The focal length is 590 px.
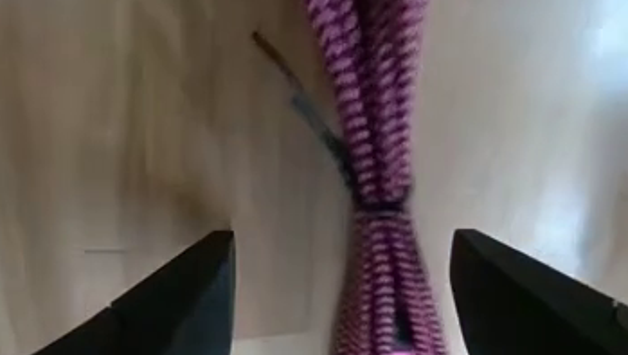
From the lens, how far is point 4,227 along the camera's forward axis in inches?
3.88

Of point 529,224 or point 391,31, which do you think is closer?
point 391,31

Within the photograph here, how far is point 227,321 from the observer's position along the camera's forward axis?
97 millimetres

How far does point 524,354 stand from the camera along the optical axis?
0.265 ft

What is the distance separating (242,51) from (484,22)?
4.5cm

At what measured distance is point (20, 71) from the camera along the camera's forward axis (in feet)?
0.285

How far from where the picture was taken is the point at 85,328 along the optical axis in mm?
68

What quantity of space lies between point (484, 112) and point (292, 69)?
42 millimetres

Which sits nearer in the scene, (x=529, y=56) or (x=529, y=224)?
(x=529, y=56)

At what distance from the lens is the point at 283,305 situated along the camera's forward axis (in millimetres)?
126

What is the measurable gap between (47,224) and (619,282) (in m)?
0.137

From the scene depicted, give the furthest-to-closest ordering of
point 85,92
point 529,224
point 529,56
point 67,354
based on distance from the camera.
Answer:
point 529,224
point 529,56
point 85,92
point 67,354

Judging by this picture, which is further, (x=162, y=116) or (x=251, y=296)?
(x=251, y=296)

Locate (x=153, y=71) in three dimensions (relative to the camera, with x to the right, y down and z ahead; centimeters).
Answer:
(-2.6, -1.7, 9.3)

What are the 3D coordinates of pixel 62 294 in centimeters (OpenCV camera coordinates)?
(-4.7, 2.2, 10.9)

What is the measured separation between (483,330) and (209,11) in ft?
0.217

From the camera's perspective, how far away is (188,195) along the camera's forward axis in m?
0.106

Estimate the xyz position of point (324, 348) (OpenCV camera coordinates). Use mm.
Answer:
(2, 39, 137)

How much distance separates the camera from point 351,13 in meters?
0.090

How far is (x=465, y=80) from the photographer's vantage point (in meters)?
0.111

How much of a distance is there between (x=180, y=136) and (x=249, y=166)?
14 mm

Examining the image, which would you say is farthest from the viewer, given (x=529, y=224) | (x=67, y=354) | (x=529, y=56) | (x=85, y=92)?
(x=529, y=224)
